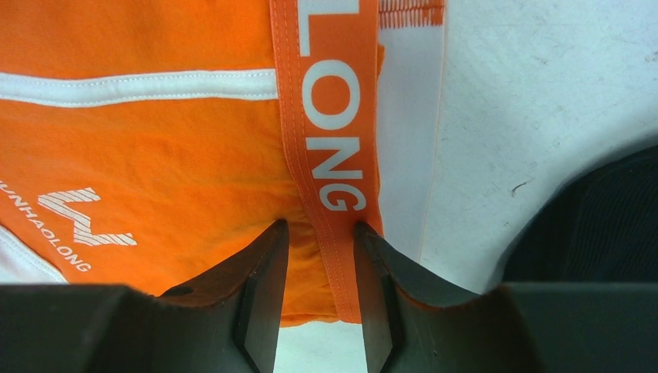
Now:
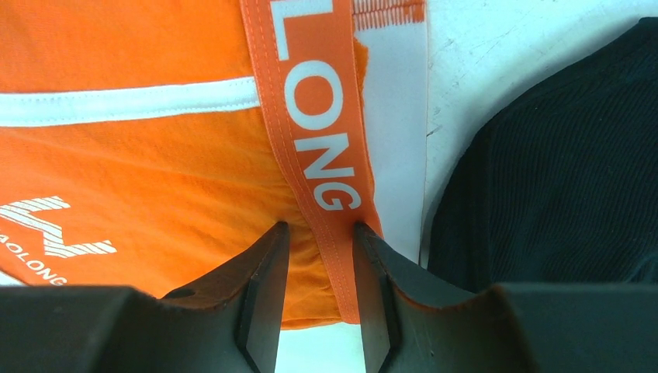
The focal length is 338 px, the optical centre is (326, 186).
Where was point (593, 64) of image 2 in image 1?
out of view
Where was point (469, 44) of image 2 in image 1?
[576, 111]
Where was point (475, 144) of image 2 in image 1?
[564, 197]
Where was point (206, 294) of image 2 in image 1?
on the gripper
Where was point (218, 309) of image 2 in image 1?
on the gripper
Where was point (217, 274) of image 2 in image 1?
on the gripper
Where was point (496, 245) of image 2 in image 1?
hidden
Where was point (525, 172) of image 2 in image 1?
[609, 226]
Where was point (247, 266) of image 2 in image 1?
on the gripper
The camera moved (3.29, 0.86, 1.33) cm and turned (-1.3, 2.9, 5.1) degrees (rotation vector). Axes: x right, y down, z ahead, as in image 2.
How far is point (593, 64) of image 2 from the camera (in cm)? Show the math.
Same point in image 1: out of view, so can't triangulate
Depth ≈ 10.3 cm
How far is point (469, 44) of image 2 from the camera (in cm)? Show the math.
Same point in image 1: (576, 111)
Lens distortion: small
Corrected for the turn = (576, 111) rotated by (1.3, -2.9, -5.1) degrees = (544, 85)
Shift in x = 544 - 469 = 75 px
Pixels from centre = 544 - 326 = 218 px
Depth = (focal length × move right - pixels from centre × move ahead) / shift = (338 × 3.29 - 218 × 1.33) / 75 = (1112.02 - 289.94) / 75 = 822.08 / 75 = 11.0 cm
